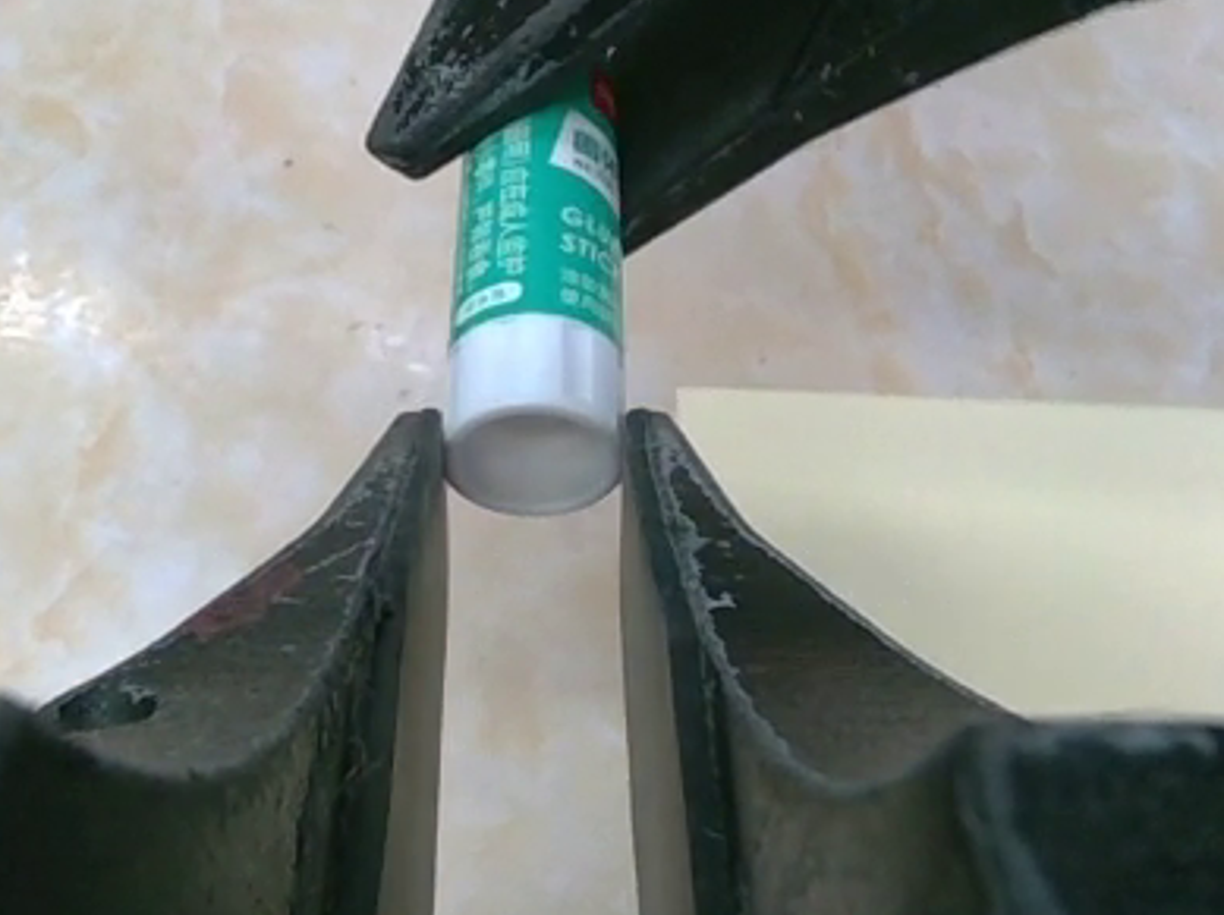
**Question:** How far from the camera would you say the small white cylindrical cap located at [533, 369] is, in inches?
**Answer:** about 5.3 inches

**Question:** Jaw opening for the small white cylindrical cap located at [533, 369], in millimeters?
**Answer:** about 17 millimeters

